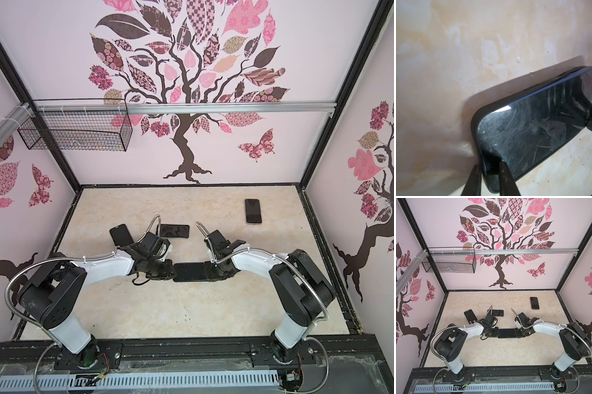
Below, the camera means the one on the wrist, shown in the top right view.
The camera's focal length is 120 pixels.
| gripper lateral delta to the black rubbery phone case at (x=475, y=130) | 0.9cm to the left. |
| Up/down to aim the jaws at the black rubbery phone case at (x=475, y=130) (camera frame) | Up. |
